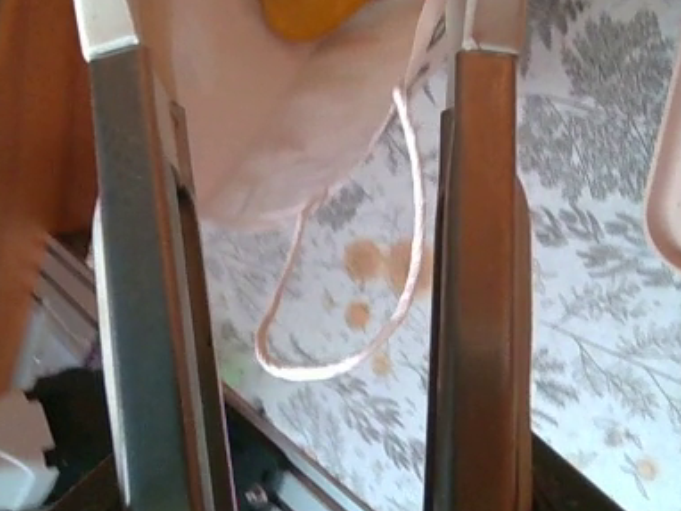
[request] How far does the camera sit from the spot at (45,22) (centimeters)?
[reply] 65.9 cm
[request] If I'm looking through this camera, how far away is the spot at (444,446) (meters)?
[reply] 0.078 m
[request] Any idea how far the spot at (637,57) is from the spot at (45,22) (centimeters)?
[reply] 54.7 cm
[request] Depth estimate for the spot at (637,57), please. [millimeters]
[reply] 372 mm
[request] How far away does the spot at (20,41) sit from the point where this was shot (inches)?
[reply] 25.6 in
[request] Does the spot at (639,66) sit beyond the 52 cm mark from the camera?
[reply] No
